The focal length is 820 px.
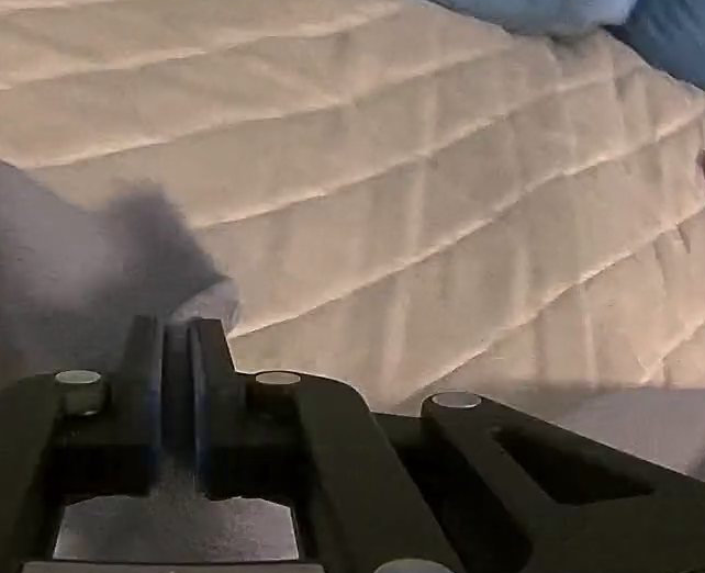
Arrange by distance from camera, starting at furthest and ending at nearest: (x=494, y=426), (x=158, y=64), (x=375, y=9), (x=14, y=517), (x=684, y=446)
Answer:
(x=375, y=9), (x=158, y=64), (x=684, y=446), (x=494, y=426), (x=14, y=517)

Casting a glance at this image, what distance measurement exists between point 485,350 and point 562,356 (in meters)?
0.03

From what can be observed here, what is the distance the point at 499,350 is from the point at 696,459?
0.08 m

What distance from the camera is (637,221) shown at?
1.138 feet

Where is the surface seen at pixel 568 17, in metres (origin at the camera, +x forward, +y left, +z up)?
(0.406, -0.118, 0.136)

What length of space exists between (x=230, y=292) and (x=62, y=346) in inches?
2.35

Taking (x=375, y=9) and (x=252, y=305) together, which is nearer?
(x=252, y=305)

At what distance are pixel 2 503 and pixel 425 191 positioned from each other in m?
0.26

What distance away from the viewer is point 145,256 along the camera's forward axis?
9.68 inches

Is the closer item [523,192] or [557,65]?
[523,192]

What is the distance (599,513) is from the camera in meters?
0.07

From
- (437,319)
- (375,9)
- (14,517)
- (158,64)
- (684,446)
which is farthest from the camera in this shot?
(375,9)

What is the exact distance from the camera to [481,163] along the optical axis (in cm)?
33.6

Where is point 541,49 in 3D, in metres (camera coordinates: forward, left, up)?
(0.404, -0.101, 0.117)

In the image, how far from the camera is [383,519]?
75 millimetres

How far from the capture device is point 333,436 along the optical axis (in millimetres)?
94

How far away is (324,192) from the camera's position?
301mm

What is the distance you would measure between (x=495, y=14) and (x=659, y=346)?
19.8cm

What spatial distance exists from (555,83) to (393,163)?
0.383 ft

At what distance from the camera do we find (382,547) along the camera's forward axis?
0.229 ft

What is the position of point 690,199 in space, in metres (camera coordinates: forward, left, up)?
(0.379, -0.168, 0.036)

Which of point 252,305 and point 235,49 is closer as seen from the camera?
point 252,305

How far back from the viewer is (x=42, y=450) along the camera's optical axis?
83mm
